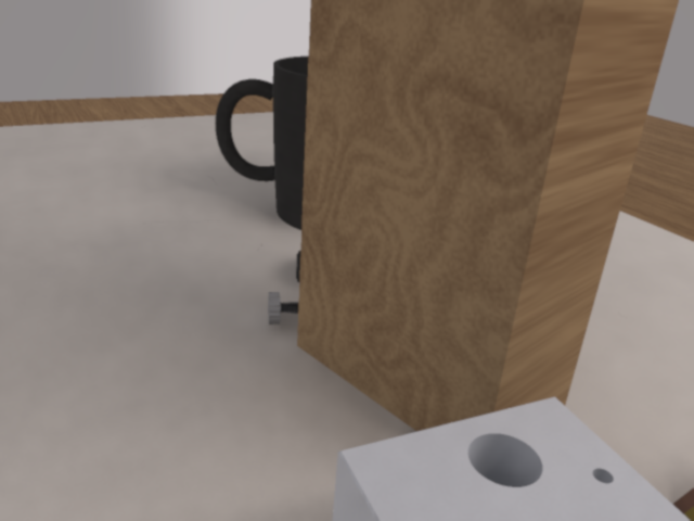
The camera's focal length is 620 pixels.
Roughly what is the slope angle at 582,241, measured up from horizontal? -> approx. 90 degrees
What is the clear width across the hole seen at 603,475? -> approx. 5 millimetres
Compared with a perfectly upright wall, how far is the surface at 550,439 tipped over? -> approx. 90 degrees
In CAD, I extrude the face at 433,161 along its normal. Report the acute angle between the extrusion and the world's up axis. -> approx. 90 degrees
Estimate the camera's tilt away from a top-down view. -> approx. 64 degrees
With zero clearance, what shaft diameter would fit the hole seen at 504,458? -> approx. 18 millimetres
